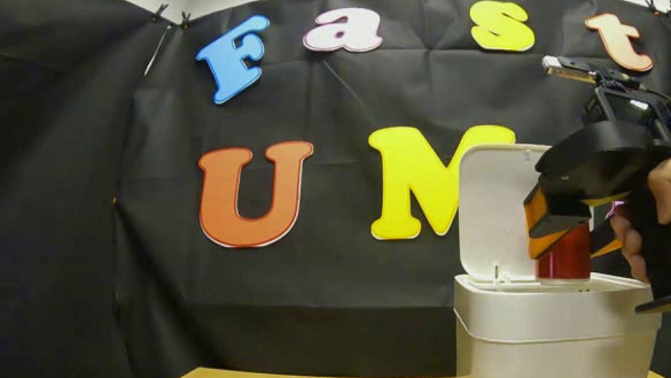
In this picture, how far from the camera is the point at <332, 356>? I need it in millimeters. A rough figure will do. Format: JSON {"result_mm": 714}
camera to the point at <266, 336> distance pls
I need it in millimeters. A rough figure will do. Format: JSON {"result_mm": 747}
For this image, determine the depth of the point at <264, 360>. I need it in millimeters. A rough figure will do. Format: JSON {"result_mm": 732}
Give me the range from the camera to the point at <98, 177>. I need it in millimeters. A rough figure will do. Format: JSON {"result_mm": 828}
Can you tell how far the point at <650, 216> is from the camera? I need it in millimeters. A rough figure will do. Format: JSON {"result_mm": 174}
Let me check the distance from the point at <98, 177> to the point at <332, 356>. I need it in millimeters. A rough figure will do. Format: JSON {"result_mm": 786}
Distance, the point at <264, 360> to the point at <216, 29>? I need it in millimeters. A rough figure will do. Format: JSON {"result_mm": 1084}
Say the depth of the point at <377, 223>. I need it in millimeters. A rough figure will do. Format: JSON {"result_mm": 791}
